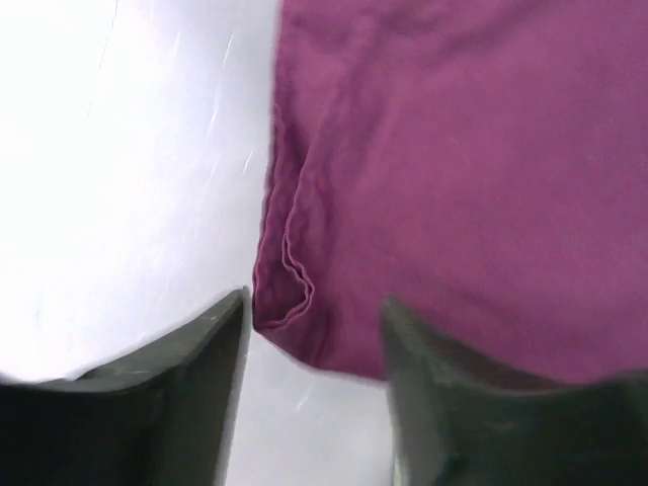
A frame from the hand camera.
Prompt: I'm trying to figure out how much farther back point column 193, row 266 is than point column 191, row 439. Any idea (cm)?
Response: 20.7

Prompt: Estimate the distance between the camera and point column 263, row 50. (in cm)
Response: 34.8

Prompt: Tell me: point column 180, row 442 or point column 387, row 449, which is nearer the camera?
Response: point column 180, row 442

Prompt: If I'm looking through this camera, how far away is point column 61, row 296 (cm)?
Response: 24.4

Prompt: Could you estimate how far point column 600, row 467 is from the camera (cm)?
Response: 4.3

Prompt: How far from point column 61, row 296 is point column 191, row 439 (cm)?
Response: 19.5

